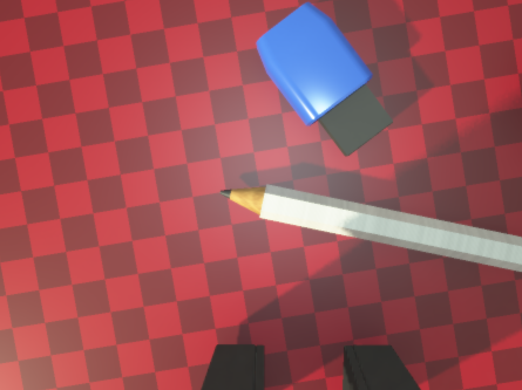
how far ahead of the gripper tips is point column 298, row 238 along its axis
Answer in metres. 0.008
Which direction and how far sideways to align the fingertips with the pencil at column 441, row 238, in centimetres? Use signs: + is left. -3.2
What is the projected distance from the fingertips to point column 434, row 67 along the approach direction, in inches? 0.5
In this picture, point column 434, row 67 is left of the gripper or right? right
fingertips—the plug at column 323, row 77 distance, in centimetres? 7.1
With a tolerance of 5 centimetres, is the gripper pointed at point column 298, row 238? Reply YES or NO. YES
